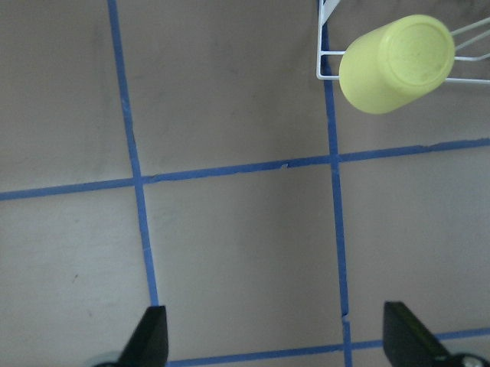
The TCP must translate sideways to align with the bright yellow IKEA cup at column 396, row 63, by 10 centimeters to the right.
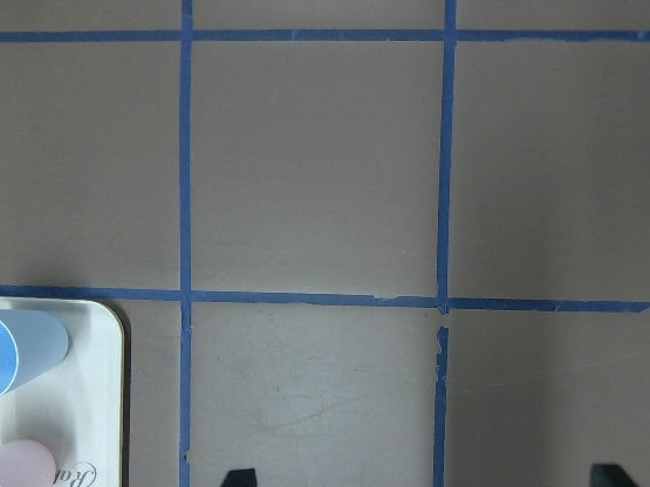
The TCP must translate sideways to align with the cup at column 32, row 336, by 31 centimeters to the left.
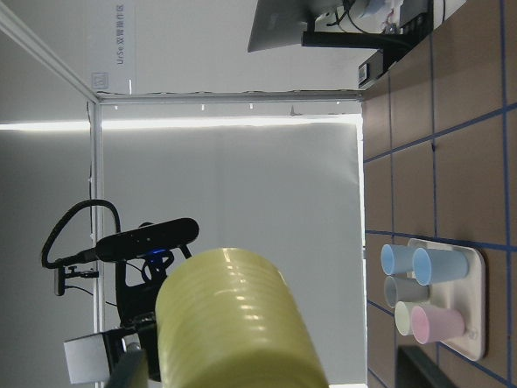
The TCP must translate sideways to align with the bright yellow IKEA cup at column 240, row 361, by 1 centimeter to the left.
